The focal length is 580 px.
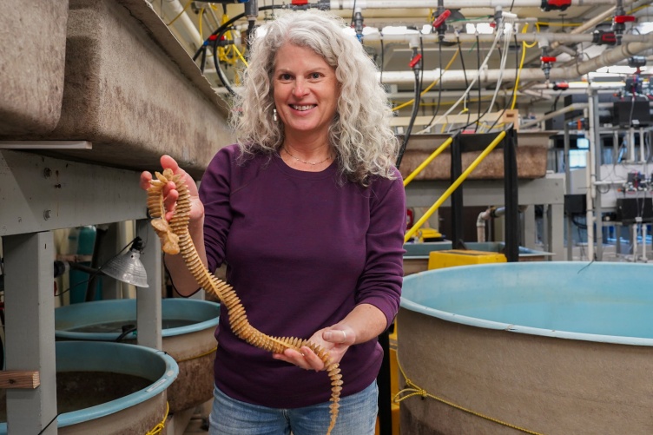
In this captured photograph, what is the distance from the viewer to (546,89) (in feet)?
21.9

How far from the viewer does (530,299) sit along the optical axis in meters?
2.42

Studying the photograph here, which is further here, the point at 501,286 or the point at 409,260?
the point at 409,260

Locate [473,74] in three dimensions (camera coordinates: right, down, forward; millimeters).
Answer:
(1305, -1270, 5172)

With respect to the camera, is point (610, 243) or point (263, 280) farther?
point (610, 243)

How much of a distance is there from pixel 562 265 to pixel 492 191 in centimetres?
109

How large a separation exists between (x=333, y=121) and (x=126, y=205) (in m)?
0.76

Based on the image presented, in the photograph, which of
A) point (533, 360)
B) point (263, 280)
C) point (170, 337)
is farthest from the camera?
point (170, 337)

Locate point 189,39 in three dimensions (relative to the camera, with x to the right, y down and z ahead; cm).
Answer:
(-101, -132, 432)

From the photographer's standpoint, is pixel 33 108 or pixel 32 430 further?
pixel 32 430

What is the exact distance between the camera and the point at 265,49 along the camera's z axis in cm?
108

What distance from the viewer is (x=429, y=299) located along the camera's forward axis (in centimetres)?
223

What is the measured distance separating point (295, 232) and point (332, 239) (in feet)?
0.21

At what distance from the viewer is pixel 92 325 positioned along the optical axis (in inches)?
96.1

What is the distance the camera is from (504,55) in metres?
3.26

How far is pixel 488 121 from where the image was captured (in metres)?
5.88

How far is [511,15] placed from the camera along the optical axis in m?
3.34

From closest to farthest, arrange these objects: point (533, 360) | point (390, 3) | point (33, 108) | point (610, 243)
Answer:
point (33, 108) < point (533, 360) < point (390, 3) < point (610, 243)

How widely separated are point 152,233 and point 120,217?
0.38 m

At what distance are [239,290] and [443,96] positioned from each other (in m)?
7.12

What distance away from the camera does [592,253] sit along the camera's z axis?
5355 mm

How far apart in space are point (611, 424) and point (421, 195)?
7.28 feet

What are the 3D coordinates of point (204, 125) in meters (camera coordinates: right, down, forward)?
(-0.38, -0.29, 1.82)
